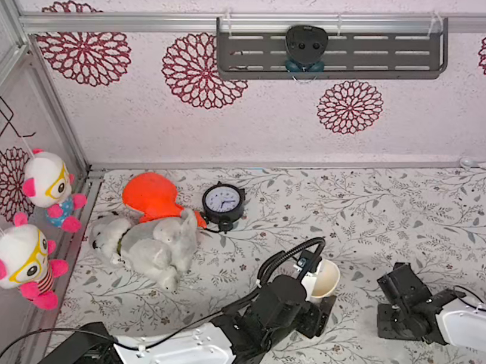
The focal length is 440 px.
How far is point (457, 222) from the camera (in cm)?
112.0
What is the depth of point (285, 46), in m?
0.904
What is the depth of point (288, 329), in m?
0.716
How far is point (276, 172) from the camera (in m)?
1.230
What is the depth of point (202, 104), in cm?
113.3
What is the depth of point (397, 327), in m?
0.807
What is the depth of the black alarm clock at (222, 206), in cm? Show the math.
Opposite edges: (202, 197), (241, 214)
Real span ≈ 11.2 cm
Span in pixels = sqrt((241 - 202)^2 + (214 - 197)^2) = 43 px
Distance from the camera = focal length * real span / span in pixels = 440 * 11.2 / 43 = 114.6 cm
